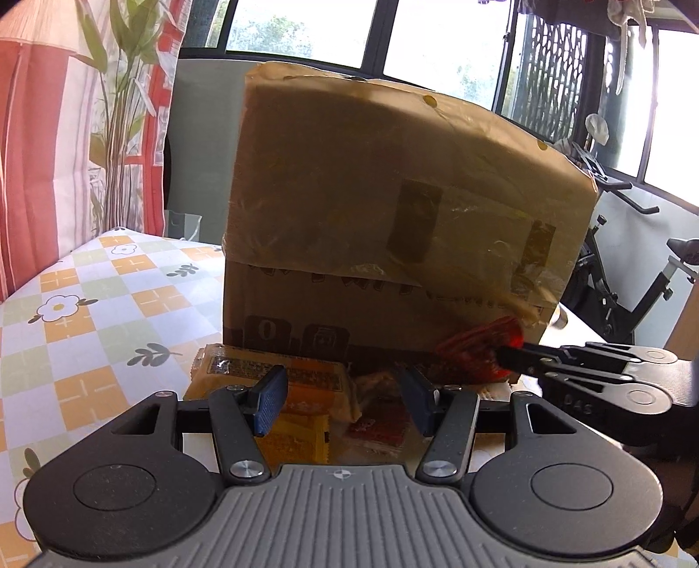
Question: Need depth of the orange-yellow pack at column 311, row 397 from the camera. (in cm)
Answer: 21.5 centimetres

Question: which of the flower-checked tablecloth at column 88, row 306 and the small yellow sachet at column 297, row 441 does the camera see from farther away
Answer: The flower-checked tablecloth

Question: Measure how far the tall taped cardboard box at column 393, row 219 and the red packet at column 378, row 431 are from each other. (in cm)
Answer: 14.5 centimetres

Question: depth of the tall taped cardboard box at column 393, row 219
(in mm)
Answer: 207 millimetres

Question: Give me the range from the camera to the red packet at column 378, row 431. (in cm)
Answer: 21.6 centimetres

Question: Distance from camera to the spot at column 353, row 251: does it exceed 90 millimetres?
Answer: Yes

